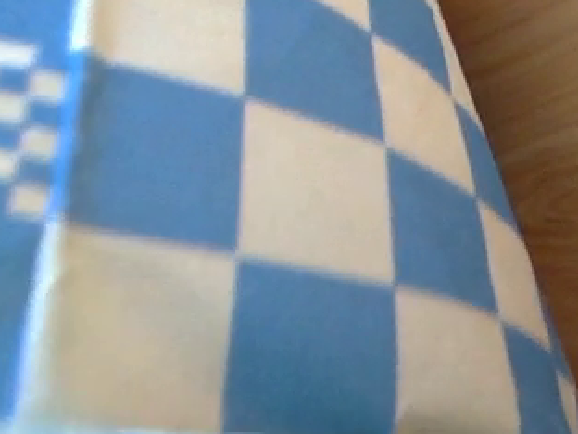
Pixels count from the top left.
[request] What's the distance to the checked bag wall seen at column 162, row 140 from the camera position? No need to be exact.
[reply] approximately 7 cm
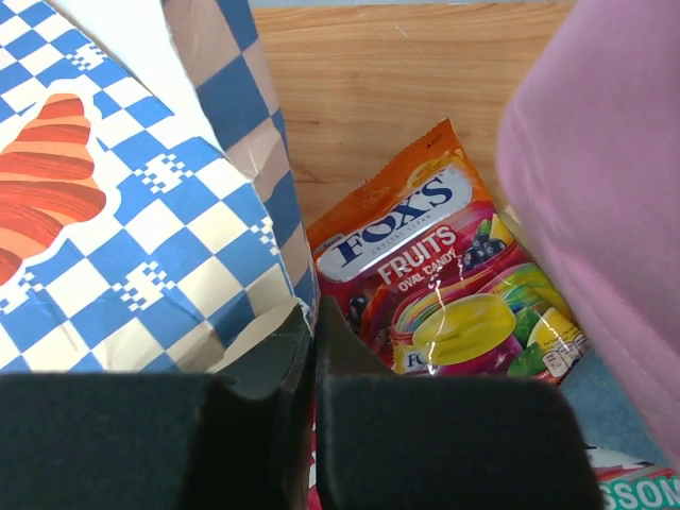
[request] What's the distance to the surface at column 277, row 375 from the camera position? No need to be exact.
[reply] approximately 8 cm
